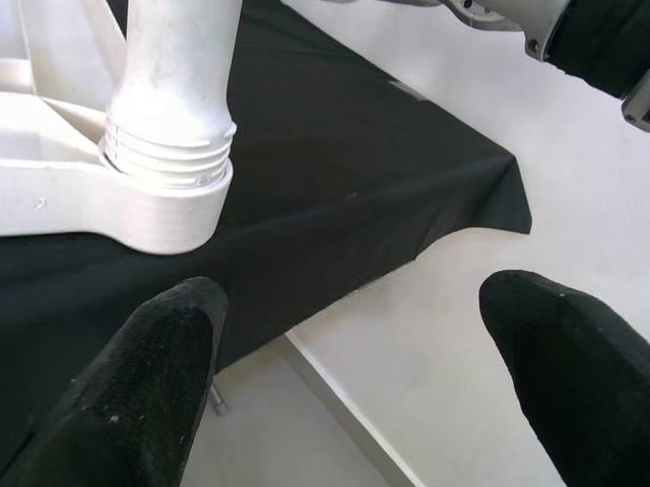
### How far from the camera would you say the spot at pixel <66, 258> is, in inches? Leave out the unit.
7.8

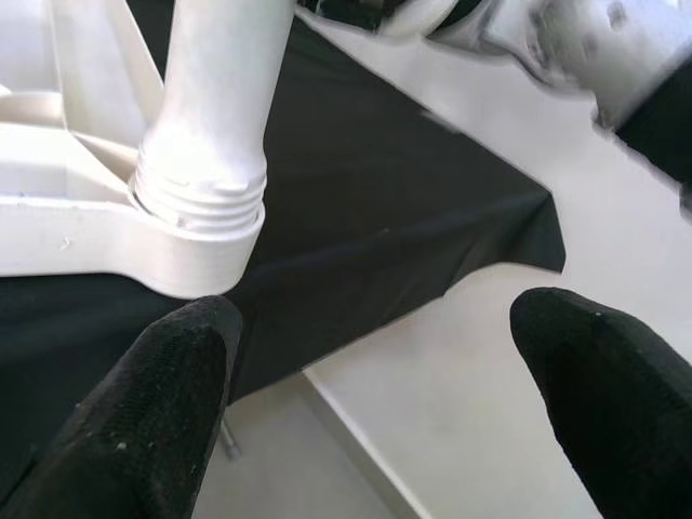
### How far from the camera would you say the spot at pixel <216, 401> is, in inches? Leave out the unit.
3.3

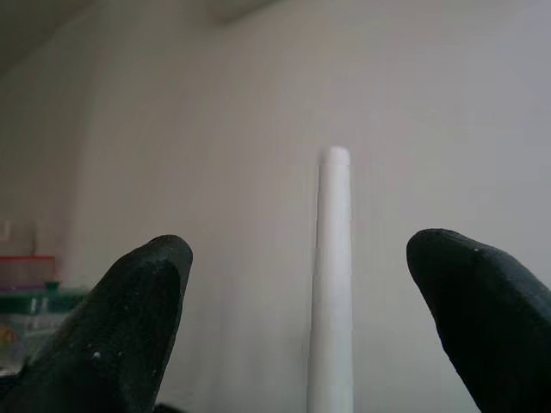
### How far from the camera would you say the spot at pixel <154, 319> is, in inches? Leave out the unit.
2.8

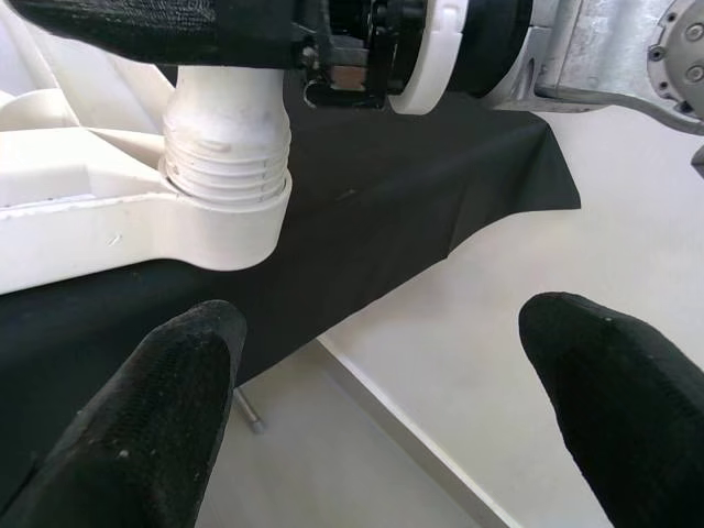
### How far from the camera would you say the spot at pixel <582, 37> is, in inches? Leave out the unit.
6.0

